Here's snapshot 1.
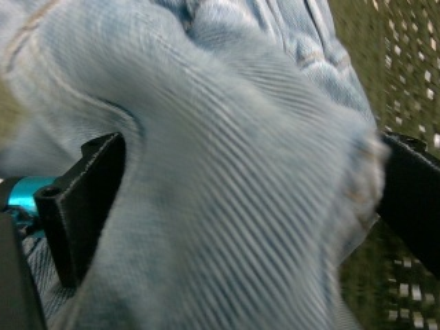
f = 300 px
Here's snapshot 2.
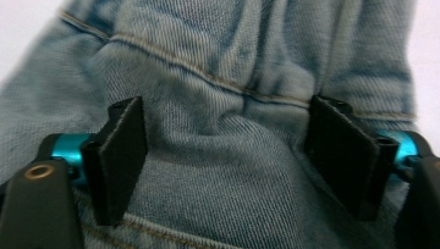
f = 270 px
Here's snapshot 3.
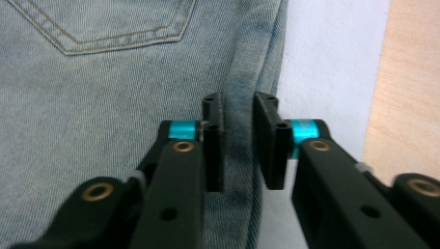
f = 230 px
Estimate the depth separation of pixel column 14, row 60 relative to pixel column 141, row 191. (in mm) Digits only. 69
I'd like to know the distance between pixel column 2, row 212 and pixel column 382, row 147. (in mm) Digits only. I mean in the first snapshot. 106
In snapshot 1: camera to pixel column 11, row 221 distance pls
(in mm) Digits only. 66
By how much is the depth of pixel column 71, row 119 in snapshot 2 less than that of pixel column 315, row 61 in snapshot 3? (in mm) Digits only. 20
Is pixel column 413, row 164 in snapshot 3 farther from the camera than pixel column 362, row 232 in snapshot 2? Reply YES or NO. YES
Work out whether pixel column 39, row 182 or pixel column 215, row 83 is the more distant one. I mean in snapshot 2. pixel column 215, row 83
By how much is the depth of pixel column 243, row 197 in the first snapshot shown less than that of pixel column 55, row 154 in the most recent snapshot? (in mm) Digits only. 41
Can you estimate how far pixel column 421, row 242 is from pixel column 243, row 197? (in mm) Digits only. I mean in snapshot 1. 55
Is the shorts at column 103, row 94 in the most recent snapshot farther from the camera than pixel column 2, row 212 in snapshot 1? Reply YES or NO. YES
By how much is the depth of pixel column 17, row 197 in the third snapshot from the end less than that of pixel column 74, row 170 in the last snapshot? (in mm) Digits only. 28
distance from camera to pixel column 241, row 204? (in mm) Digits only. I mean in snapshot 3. 92
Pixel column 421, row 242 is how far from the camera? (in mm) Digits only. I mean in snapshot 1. 82
